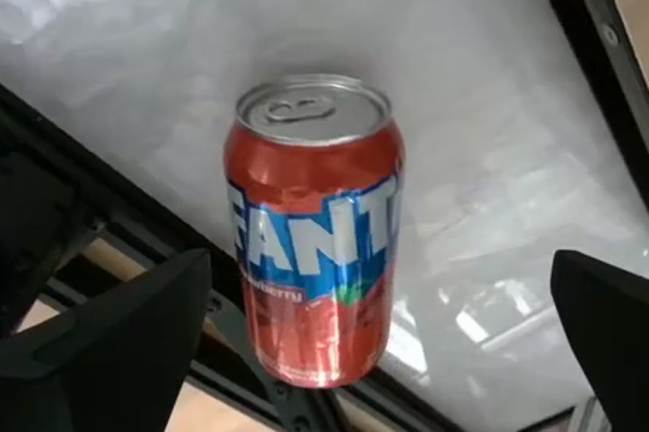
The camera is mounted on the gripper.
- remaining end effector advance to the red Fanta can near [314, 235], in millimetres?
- 33 millimetres in the pointing direction.
